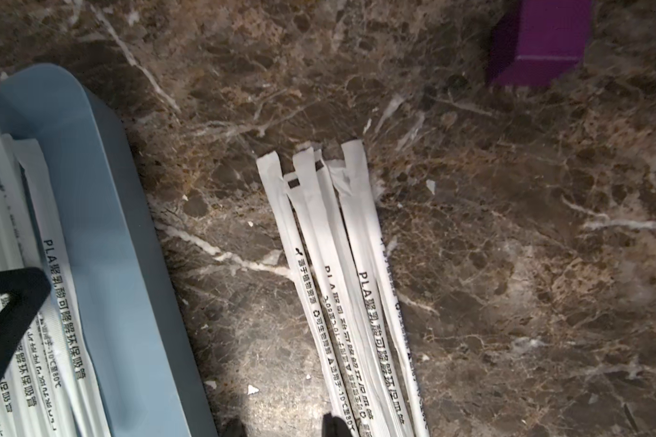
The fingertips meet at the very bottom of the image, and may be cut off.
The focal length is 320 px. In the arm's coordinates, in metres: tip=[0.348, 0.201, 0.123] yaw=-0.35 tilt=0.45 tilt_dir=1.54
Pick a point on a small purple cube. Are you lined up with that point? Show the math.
Small purple cube: pixel (540, 40)
Spot straight below the gripper: (307, 326)
Error right in the image ≈ 0.108 m
Error up in the image ≈ 0.139 m
Image right, in the arm's axes = (cos(yaw), sin(yaw)) = (cos(-0.35), sin(-0.35)) = (0.939, -0.343)
Image up, in the arm's axes = (-sin(yaw), cos(yaw)) = (0.343, 0.939)
Move = error right × image right + error up × image up = 0.108 × (0.939, -0.343) + 0.139 × (0.343, 0.939) = (0.149, 0.093) m
New position = tip + move = (0.348, 0.201) + (0.149, 0.093) = (0.497, 0.294) m
Length of the move = √(0.149² + 0.093²) = 0.176 m
Lined up (within 0.02 m)? 0.176 ≥ 0.02, so no
